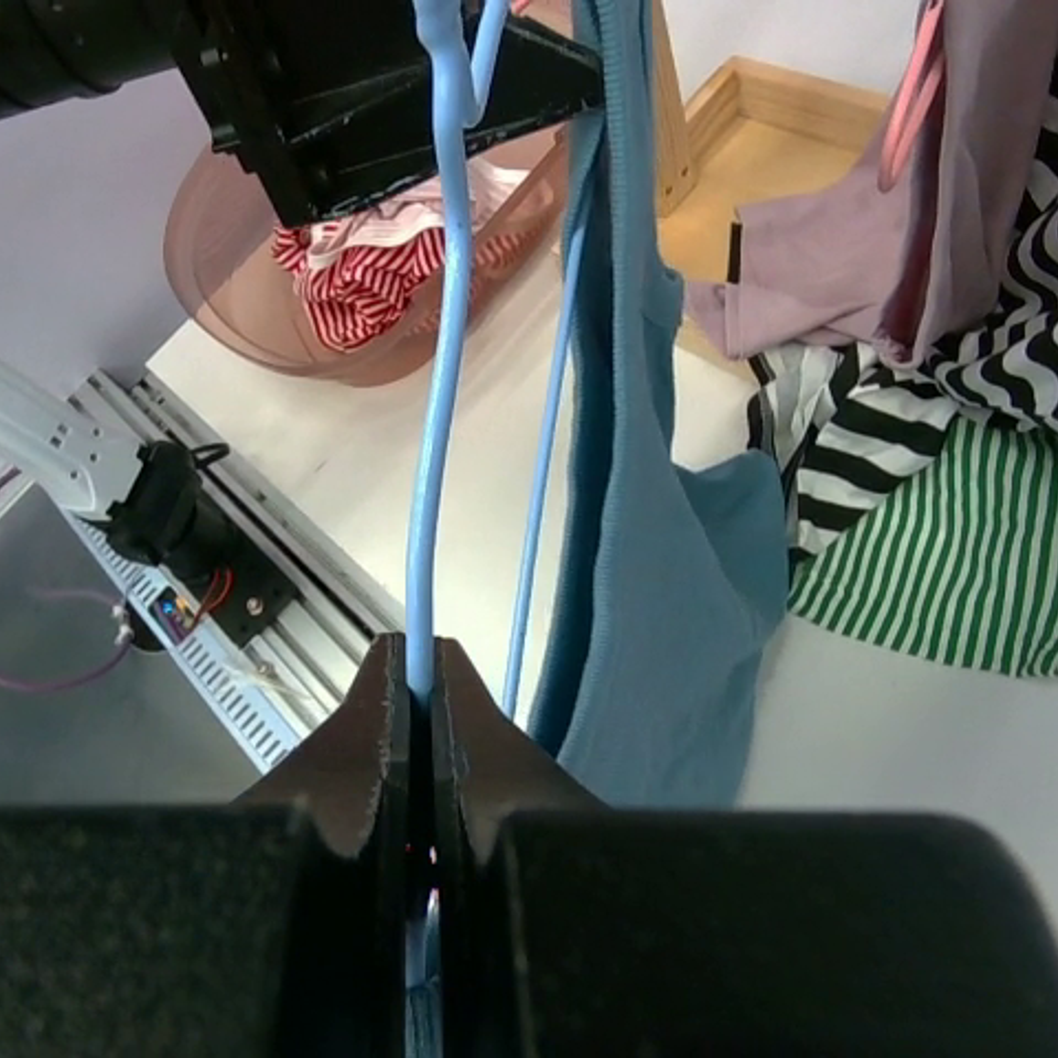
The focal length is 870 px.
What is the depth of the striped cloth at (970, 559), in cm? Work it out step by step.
Actual size ≈ 14.3 cm
Edges: (954, 664), (991, 429)
Apparent size = √((991 - 954)² + (664 - 429)²) = 238 px
Distance from the camera = focal length · actual size / apparent size = 870 · 14.3 / 238 = 52.3 cm
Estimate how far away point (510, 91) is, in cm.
21.3
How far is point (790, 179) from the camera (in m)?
0.709
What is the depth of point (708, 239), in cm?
71.4
